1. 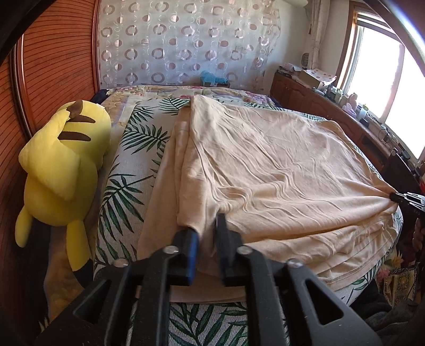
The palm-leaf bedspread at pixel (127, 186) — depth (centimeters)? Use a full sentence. The z-distance from the camera to the palm-leaf bedspread at pixel (127, 186) is 16.8cm.
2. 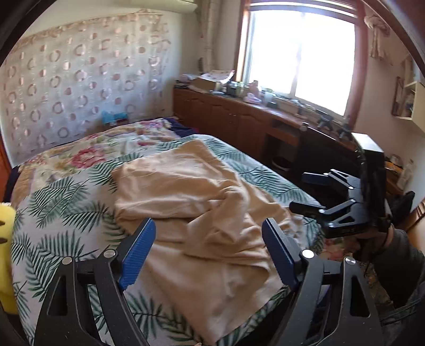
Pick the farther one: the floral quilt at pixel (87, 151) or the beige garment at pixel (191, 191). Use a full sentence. In terms of distance to the camera, between the floral quilt at pixel (87, 151) and the beige garment at pixel (191, 191) the larger belongs to the floral quilt.
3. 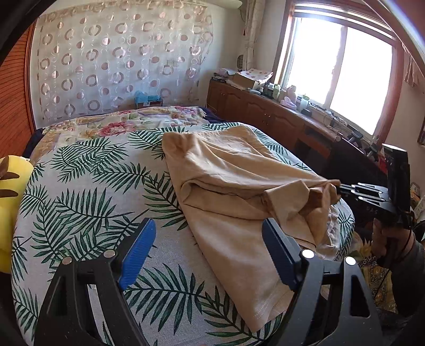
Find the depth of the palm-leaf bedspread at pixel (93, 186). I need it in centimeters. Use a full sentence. The palm-leaf bedspread at pixel (93, 186) sits 22.4cm from the camera.
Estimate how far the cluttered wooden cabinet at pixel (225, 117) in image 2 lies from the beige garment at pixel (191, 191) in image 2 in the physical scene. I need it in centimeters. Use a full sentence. The beige garment at pixel (191, 191) in image 2 and the cluttered wooden cabinet at pixel (225, 117) in image 2 are 151.7cm apart.
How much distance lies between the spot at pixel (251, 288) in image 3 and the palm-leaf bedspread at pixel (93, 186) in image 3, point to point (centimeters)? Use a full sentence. distance from the spot at pixel (251, 288) in image 3 to the palm-leaf bedspread at pixel (93, 186) in image 3 is roughly 27.3cm
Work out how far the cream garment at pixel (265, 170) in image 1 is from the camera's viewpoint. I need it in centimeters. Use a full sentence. Along the camera's viewing axis, the cream garment at pixel (265, 170) in image 1 is 19.7cm out.
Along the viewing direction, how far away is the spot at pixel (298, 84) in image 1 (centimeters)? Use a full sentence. The distance from the camera to the spot at pixel (298, 84) in image 1 is 152.0cm.
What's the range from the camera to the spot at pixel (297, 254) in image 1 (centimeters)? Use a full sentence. The spot at pixel (297, 254) in image 1 lies at roughly 12.1cm from the camera.
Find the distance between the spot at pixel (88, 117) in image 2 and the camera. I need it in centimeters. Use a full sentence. The spot at pixel (88, 117) in image 2 lies at roughly 147.0cm from the camera.
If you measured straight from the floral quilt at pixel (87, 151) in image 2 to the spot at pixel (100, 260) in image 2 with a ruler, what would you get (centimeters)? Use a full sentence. The Euclidean distance from the floral quilt at pixel (87, 151) in image 2 to the spot at pixel (100, 260) in image 2 measures 118.8cm.
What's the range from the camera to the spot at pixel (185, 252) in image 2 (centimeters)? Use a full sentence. Looking through the camera, the spot at pixel (185, 252) in image 2 is about 22.0cm away.
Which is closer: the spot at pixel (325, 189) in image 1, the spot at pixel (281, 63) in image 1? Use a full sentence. Of the spot at pixel (281, 63) in image 1 and the spot at pixel (325, 189) in image 1, the one nearer the lens is the spot at pixel (325, 189) in image 1.
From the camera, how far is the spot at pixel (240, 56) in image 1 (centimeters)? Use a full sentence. The spot at pixel (240, 56) in image 1 sits 162.3cm from the camera.
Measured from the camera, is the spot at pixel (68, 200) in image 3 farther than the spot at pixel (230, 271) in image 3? yes
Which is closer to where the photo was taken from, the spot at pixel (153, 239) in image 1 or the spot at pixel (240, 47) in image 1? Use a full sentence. Between the spot at pixel (153, 239) in image 1 and the spot at pixel (240, 47) in image 1, the one that comes first in depth is the spot at pixel (153, 239) in image 1.
